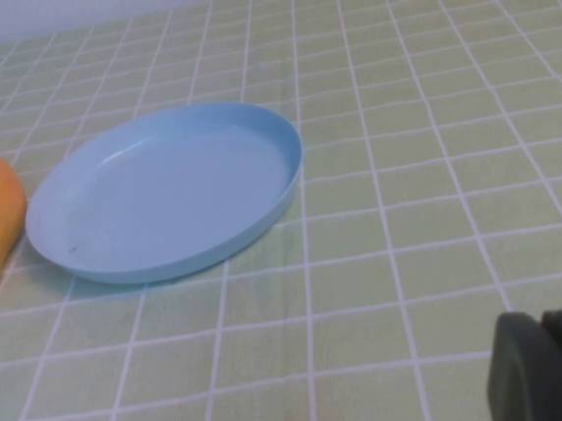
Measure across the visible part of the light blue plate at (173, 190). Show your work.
Physical size ≈ 18.0 cm
Edge pixels: (32, 245), (301, 144)
Apparent size = √((301 − 32)² + (245 − 144)²) = 287 px
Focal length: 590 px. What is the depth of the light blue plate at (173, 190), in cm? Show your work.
Distance from the camera = focal length × physical size / apparent size = 590 × 18.0 / 287 = 37.0 cm
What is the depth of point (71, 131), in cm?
49.3
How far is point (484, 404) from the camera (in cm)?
25.5
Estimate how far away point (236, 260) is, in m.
0.342
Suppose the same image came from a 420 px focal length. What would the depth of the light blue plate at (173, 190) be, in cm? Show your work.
Distance from the camera = focal length × physical size / apparent size = 420 × 18.0 / 287 = 26.3 cm
